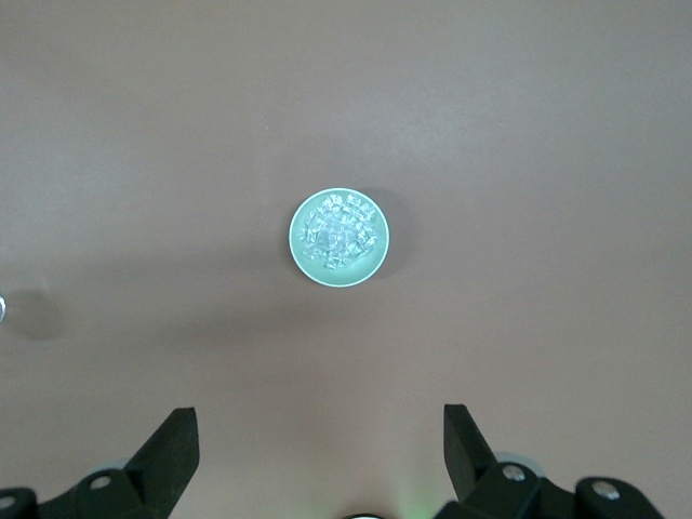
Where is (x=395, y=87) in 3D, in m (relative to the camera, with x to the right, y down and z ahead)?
(0.064, -0.239, 0.571)

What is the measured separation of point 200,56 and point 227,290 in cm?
33.1

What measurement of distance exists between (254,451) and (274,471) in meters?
0.049

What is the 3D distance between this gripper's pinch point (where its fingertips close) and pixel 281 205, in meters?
0.472

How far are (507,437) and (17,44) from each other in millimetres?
922

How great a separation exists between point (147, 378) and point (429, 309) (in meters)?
0.458

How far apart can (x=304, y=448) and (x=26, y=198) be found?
1.872 ft

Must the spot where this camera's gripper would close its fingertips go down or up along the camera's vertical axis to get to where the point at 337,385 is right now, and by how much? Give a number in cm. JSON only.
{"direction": "down", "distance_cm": 13.5}

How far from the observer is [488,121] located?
0.578 m

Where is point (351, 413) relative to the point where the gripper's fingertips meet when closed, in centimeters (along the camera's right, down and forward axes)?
(1.6, 18.3, 50.2)

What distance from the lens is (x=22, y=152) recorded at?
1.965 feet

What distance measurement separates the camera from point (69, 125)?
0.591 metres

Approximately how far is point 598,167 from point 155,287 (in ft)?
2.201

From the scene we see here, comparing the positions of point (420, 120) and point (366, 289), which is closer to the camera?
point (420, 120)

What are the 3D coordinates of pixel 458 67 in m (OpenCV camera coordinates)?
(0.150, -0.263, 0.565)

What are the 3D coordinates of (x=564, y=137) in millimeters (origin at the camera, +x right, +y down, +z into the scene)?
(302, -172, 579)

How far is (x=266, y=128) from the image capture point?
0.586 meters

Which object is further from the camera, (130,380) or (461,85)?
(130,380)

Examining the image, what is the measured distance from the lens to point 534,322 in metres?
0.631

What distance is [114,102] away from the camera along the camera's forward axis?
0.583 meters

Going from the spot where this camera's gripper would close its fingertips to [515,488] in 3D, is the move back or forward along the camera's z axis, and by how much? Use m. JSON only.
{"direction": "back", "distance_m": 0.066}

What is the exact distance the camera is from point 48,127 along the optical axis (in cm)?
59.1

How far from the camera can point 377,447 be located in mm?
676

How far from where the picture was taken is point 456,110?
0.576 metres

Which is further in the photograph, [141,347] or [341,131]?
[141,347]
